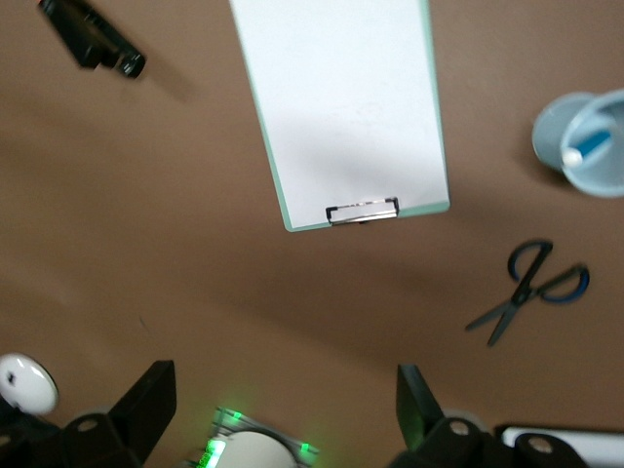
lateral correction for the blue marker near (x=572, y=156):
right 23.5 cm
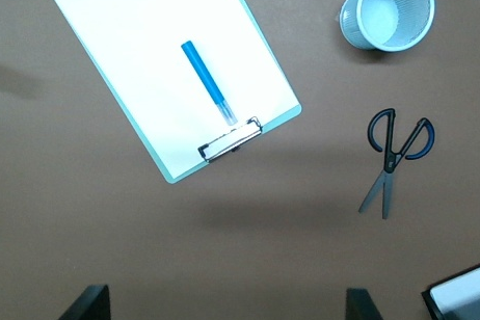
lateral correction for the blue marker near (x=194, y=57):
left 7.1 cm
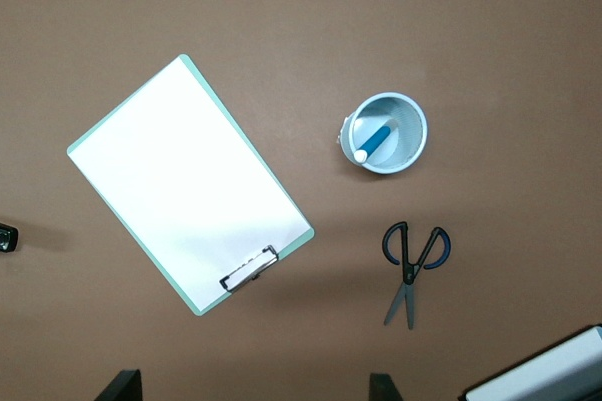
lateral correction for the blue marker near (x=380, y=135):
right 13.5 cm
